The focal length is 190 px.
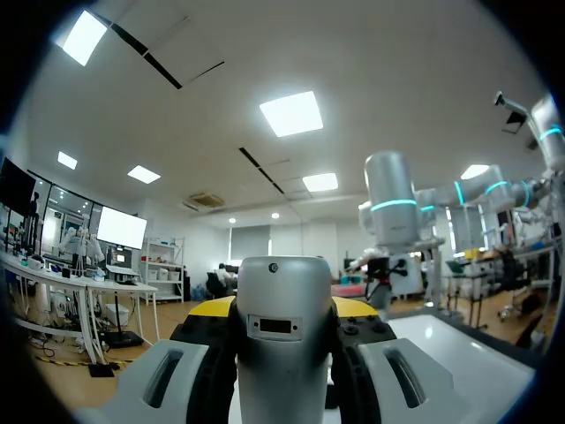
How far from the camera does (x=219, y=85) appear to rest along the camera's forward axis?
1444 millimetres

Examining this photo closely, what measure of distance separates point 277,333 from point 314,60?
75.06 inches

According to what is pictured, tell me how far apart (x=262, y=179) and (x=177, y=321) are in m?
3.012

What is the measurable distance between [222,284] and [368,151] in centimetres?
485.5

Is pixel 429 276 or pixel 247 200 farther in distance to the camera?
pixel 247 200

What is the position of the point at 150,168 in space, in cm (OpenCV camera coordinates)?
(-249.2, -92.2, 266.2)

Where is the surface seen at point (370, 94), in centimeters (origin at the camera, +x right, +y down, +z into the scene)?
(90.5, -134.6, 156.0)

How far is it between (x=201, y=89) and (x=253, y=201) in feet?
10.289

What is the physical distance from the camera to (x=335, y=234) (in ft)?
16.472

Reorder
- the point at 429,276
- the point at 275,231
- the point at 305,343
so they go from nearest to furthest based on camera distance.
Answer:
1. the point at 305,343
2. the point at 429,276
3. the point at 275,231

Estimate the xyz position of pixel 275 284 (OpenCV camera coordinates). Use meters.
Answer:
(-0.005, 0.029, 0.077)

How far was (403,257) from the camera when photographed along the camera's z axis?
28.7 cm

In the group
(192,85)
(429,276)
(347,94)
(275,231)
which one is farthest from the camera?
(275,231)

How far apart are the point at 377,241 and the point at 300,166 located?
9.321 ft

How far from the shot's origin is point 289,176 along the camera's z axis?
3321 millimetres

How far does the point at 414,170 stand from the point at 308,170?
2.071 meters

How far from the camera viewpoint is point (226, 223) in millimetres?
5599

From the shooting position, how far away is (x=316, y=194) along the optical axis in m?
4.124

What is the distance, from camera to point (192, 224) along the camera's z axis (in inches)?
196.83

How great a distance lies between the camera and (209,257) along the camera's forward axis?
5.315 meters

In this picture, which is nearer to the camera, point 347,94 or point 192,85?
point 192,85

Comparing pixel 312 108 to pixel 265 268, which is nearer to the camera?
pixel 265 268

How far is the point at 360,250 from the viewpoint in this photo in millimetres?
4730
